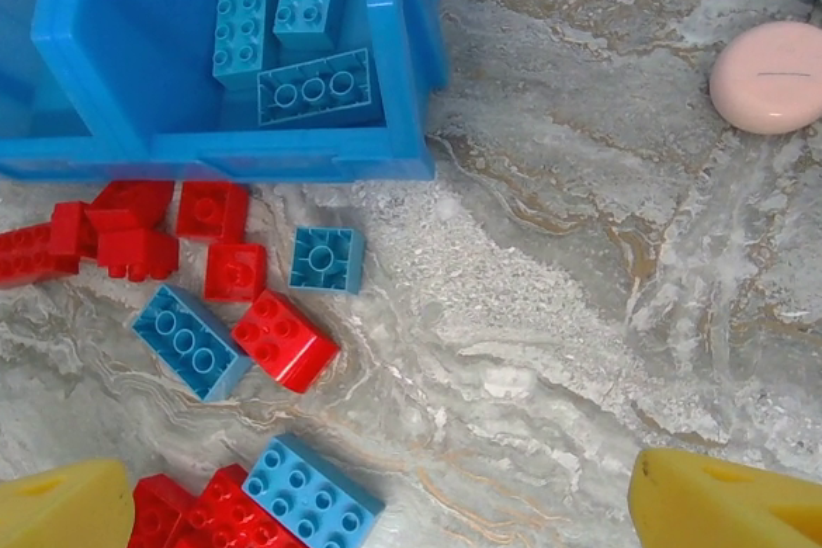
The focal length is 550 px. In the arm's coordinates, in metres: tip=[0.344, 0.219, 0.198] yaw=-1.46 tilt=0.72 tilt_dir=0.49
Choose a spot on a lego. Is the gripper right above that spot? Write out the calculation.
Lego: at (283, 342)
Where the gripper would land: (495, 422)
Offset right in the image ~ -0.101 m
Offset up in the image ~ 0.040 m
Image right, in the arm's axes = (cos(yaw), sin(yaw)) = (cos(-1.46), sin(-1.46)) = (0.111, -0.994)
Image up, in the arm's axes = (-sin(yaw), cos(yaw)) = (0.994, 0.111)
Move = offset right * image right + offset up * image up = -0.101 * (0.111, -0.994) + 0.040 * (0.994, 0.111) = (0.029, 0.105) m
New position = tip + move = (0.344, 0.219) + (0.029, 0.105) = (0.373, 0.324) m
Length of the move = sqrt(0.029**2 + 0.105**2) = 0.109 m
Lined up (within 0.02 m)? 0.109 >= 0.02, so no
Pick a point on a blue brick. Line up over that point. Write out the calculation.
Blue brick: at (177, 326)
Where the gripper would land: (495, 422)
Offset right in the image ~ -0.162 m
Offset up in the image ~ 0.050 m
Image right, in the arm's axes = (cos(yaw), sin(yaw)) = (cos(-1.46), sin(-1.46)) = (0.111, -0.994)
Image up, in the arm's axes = (-sin(yaw), cos(yaw)) = (0.994, 0.111)
Move = offset right * image right + offset up * image up = -0.162 * (0.111, -0.994) + 0.050 * (0.994, 0.111) = (0.032, 0.167) m
New position = tip + move = (0.344, 0.219) + (0.032, 0.167) = (0.376, 0.386) m
Length of the move = sqrt(0.032**2 + 0.167**2) = 0.170 m
Lined up to begin with (within 0.02 m)? 0.170 >= 0.02, so no
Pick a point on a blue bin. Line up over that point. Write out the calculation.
Blue bin: at (127, 101)
Where the gripper would land: (495, 422)
Offset right in the image ~ -0.153 m
Offset up in the image ~ 0.151 m
Image right, in the arm's axes = (cos(yaw), sin(yaw)) = (cos(-1.46), sin(-1.46)) = (0.111, -0.994)
Image up, in the arm's axes = (-sin(yaw), cos(yaw)) = (0.994, 0.111)
Move = offset right * image right + offset up * image up = -0.153 * (0.111, -0.994) + 0.151 * (0.994, 0.111) = (0.133, 0.169) m
New position = tip + move = (0.344, 0.219) + (0.133, 0.169) = (0.477, 0.388) m
Length of the move = sqrt(0.133**2 + 0.169**2) = 0.215 m
Lined up to begin with (within 0.02 m)? 0.215 >= 0.02, so no
